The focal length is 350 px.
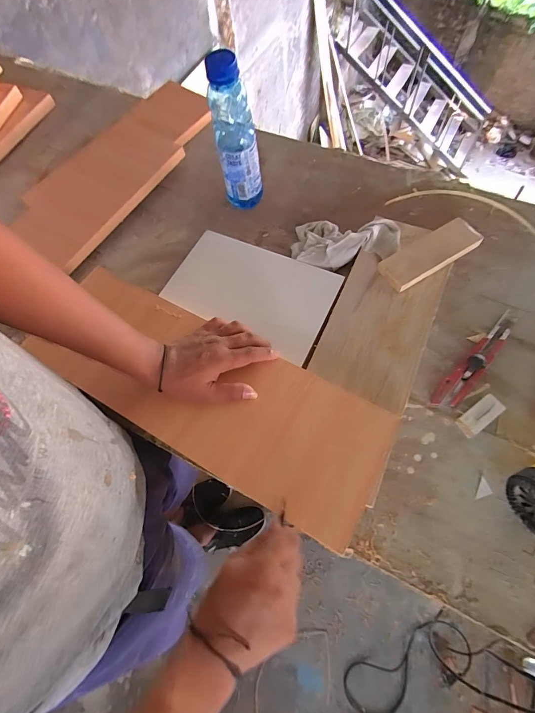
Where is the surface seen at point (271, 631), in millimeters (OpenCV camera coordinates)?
(4, 238, 297)

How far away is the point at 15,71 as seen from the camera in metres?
0.813

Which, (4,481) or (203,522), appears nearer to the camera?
(4,481)

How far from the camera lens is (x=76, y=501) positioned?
0.257 meters

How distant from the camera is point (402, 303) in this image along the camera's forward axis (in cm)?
49.1

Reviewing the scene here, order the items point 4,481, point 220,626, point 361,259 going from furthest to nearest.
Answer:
point 361,259 → point 220,626 → point 4,481

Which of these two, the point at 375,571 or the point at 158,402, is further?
the point at 375,571

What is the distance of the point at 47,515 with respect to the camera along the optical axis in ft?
0.796

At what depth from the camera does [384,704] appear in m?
0.924

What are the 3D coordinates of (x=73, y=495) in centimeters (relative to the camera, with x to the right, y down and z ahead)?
(-14.2, 10.2, 25.5)

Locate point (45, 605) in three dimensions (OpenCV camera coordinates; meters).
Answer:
(-0.164, 0.184, 0.257)

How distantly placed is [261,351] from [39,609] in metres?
0.307

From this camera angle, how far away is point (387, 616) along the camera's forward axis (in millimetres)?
1008

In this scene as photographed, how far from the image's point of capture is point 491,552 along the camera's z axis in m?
0.373

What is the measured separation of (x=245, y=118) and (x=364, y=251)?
254 millimetres

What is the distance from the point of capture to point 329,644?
986mm

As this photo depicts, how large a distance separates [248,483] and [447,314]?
0.372 metres

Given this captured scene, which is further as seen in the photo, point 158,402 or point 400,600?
point 400,600

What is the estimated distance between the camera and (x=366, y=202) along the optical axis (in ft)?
1.974

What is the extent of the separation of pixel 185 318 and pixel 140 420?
15.0 cm

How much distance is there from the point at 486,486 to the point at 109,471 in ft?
1.362

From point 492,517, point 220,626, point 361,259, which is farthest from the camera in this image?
point 361,259
